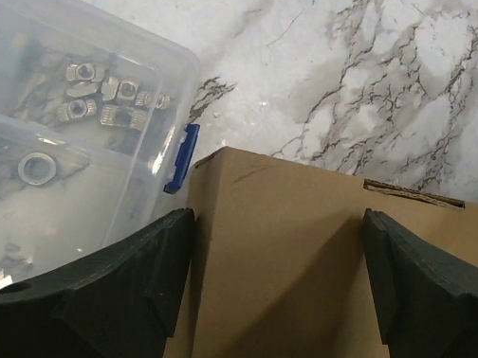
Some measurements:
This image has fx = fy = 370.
If I widen the canvas only on the side where the blue latch lies relative to the gripper, do I extend the right or left edge? Answer: left
Which edge of the image, left or right, is the blue latch closer to than the gripper is? Answer: left
